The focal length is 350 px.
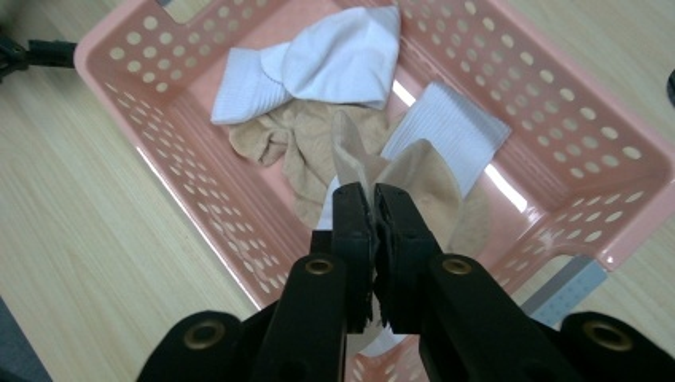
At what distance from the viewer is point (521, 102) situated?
0.225 m

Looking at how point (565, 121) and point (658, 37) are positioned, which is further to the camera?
point (658, 37)

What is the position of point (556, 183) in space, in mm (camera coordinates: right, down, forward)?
(156, -5, 245)

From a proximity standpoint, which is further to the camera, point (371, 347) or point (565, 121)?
point (371, 347)

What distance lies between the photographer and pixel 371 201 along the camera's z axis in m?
0.114

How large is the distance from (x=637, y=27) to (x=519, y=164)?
0.139m

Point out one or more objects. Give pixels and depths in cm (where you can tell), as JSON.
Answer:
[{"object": "pink basket", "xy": [556, 104], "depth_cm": 20.3}, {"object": "beige sock", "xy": [414, 179]}]

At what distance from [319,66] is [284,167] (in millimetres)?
79

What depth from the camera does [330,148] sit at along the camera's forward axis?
0.247 metres

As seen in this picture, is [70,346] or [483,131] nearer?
[483,131]

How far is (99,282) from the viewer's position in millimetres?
279

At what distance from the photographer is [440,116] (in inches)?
9.94

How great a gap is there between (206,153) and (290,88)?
0.293 feet

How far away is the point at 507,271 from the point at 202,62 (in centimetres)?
27.5

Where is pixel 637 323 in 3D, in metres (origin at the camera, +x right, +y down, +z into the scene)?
(0.204, 0.090, 0.233)

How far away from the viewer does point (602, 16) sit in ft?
0.863

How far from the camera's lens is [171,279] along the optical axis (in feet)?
0.894

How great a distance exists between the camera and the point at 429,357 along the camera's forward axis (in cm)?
7.0
